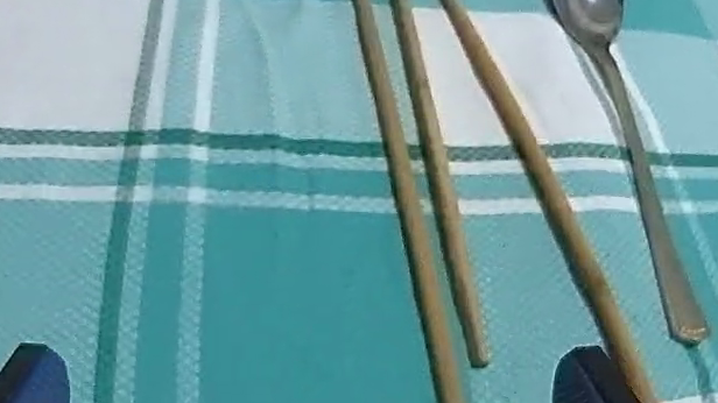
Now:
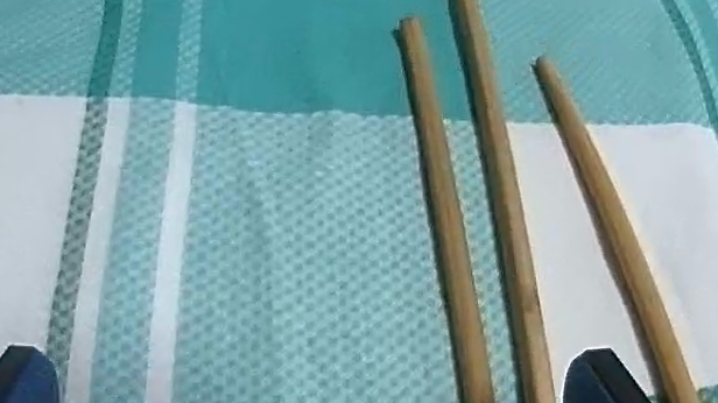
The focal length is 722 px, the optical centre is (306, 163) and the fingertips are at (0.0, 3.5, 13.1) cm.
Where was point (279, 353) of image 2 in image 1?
[273, 106]
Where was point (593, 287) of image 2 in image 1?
[471, 94]
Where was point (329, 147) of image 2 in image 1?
[301, 14]
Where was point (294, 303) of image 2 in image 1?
[281, 83]
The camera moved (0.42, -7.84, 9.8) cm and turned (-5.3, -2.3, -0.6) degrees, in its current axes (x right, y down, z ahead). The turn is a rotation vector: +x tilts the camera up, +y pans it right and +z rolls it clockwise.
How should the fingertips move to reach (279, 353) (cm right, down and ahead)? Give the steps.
In image 1: (273, 106)
Lens distortion: small
With the camera's turn undone = (273, 106) rotated by (5.3, 2.3, 0.6) degrees = (303, 38)
Shift in y = 38 − 353 = -315 px
Pixels from centre = 38 − 163 = -125 px
Depth = (focal length × move down − pixels from centre × move ahead) / shift = (722 × (-7.84) − (-125) × 9.8) / (-315) = (-5660.48 − (-1225)) / (-315) = -4435.48 / (-315) = 14.1 cm
Right of the camera = (x − centre x) × depth / focal length = (279 − 306) × 14.1 / 722 = -0.5 cm
Down from the camera = (y − centre y) × depth / focal length = (353 − 163) × 14.1 / 722 = 3.7 cm
Offset = (right, down, depth) − fingertips = (-0.5, 3.7, 14.1) − (0.0, 3.5, 13.1) = (-0.5, 0.2, 1.0) cm
Is that point where the fingertips would close? maybe
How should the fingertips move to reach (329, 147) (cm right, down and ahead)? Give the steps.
In image 1: (301, 14)
Lens distortion: small
With the camera's turn undone = (301, 14) rotated by (5.3, 2.3, 0.6) degrees = (332, -57)
Shift in y = -57 − 147 = -204 px
Pixels from centre = -57 − 163 = -220 px
Depth = (focal length × move down − pixels from centre × move ahead) / shift = (722 × (-7.84) − (-220) × 9.8) / (-204) = (-5660.48 − (-2156)) / (-204) = -3504.48 / (-204) = 17.2 cm
Right of the camera = (x − centre x) × depth / focal length = (329 − 306) × 17.2 / 722 = 0.5 cm
Down from the camera = (y − centre y) × depth / focal length = (147 − 163) × 17.2 / 722 = -0.4 cm
Offset = (right, down, depth) − fingertips = (0.5, -0.4, 17.2) − (0.0, 3.5, 13.1) = (0.5, -3.9, 4.1) cm
Is that point where the fingertips would close? no
